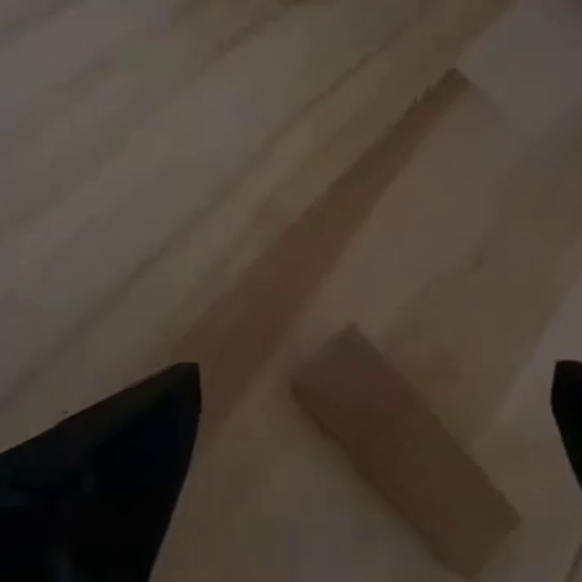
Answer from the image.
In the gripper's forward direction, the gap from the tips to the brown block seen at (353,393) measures 4.7 centimetres.
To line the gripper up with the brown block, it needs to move 0.3 centimetres to the left.
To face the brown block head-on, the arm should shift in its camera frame down.
